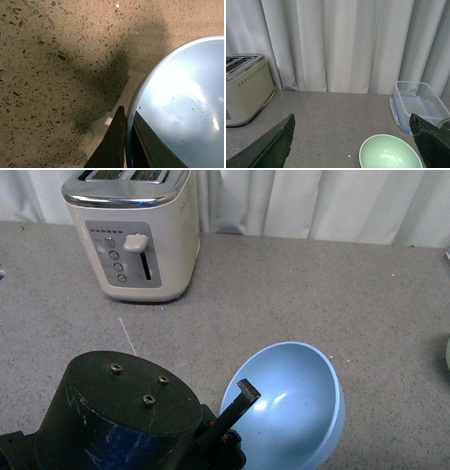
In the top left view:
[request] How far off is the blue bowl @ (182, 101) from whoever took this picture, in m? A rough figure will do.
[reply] 0.14
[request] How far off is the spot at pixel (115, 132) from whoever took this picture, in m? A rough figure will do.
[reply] 0.07
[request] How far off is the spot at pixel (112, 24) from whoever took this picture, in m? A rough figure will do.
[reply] 0.11
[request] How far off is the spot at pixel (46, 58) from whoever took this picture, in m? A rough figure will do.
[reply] 0.08
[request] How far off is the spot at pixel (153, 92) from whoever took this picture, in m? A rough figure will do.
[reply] 0.12
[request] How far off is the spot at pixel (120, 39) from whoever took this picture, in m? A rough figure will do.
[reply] 0.12
